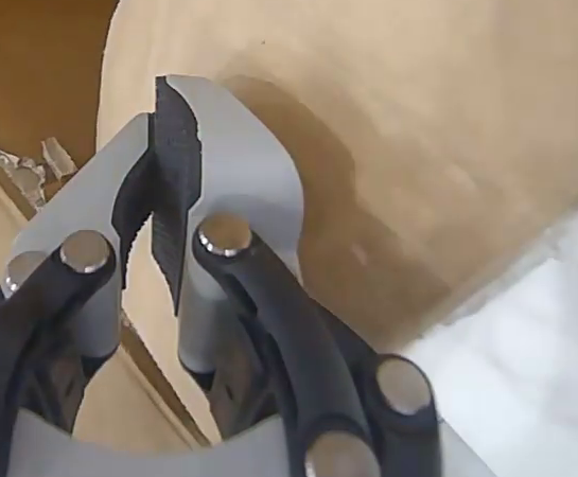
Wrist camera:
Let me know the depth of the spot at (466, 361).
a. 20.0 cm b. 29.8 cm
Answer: b.
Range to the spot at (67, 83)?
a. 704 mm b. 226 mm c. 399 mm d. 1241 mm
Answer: b.
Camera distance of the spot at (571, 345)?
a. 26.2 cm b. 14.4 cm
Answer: a.
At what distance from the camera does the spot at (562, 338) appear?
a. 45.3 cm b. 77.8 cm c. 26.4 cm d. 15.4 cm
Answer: c.
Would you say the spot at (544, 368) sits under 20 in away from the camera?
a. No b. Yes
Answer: b.
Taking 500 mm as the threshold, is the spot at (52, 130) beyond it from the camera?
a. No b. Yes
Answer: a.
